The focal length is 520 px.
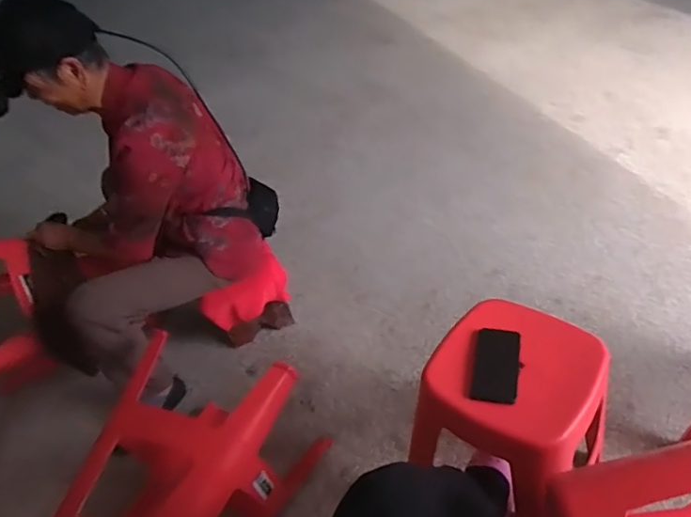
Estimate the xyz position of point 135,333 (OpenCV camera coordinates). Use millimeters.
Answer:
(-502, 187, 1345)

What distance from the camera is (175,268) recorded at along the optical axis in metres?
1.42

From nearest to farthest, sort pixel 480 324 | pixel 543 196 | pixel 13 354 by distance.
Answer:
1. pixel 480 324
2. pixel 13 354
3. pixel 543 196

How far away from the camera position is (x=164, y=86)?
52.64 inches

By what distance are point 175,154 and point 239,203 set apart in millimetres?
211

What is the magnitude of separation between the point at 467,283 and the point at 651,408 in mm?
687

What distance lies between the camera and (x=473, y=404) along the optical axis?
85.3cm

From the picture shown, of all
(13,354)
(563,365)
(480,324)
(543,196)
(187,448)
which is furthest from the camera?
(543,196)

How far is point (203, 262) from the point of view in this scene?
4.729ft

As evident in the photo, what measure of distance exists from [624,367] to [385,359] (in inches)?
26.92

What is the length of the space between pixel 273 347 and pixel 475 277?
2.305ft

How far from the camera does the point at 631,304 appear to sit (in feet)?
5.04

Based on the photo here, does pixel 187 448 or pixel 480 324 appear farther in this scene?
pixel 187 448

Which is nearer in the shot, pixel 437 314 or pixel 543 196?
pixel 437 314

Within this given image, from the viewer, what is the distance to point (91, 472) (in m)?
1.10

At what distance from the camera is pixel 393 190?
2.14m

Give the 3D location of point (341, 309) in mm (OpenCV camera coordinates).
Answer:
(-7, 172, 1740)

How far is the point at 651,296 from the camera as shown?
1541mm

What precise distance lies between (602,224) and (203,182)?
1339 millimetres

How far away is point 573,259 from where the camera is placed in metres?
1.71

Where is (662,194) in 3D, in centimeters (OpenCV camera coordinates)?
(116.6, -24.1, 181.4)

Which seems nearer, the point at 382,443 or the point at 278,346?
the point at 382,443

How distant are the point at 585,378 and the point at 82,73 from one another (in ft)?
3.67
